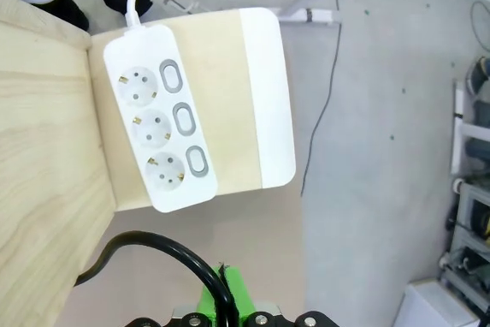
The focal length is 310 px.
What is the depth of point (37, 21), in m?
0.165
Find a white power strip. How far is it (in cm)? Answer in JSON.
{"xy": [144, 68], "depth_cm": 26.2}
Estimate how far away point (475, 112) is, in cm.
129.8
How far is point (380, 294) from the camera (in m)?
1.621
